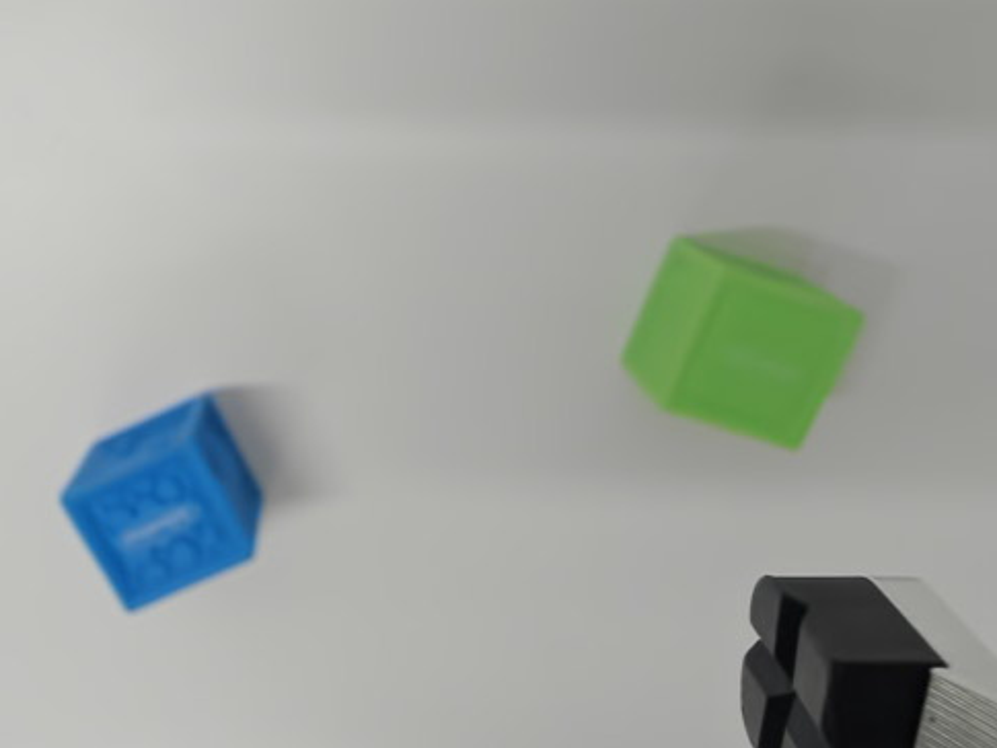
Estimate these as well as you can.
On a mirror-reversed display of this view, which side of the green cube @ x=741, y=346 would the blue cube @ x=161, y=500 show up on, right or left?
=> right
Would moving the blue cube @ x=161, y=500 leftward in the camera view bring it horizontally closer to the green cube @ x=741, y=346?
=> no
